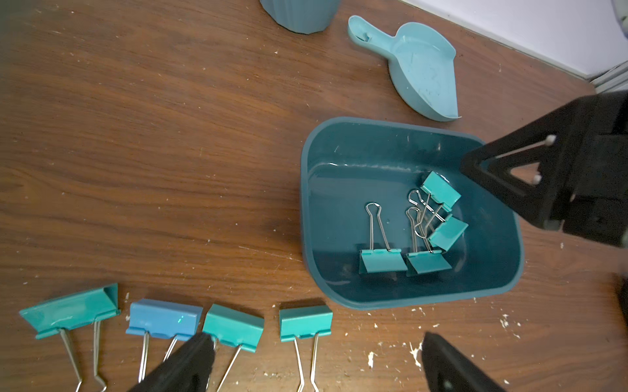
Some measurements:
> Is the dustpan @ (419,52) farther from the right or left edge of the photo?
left
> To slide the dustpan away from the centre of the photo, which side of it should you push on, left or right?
left
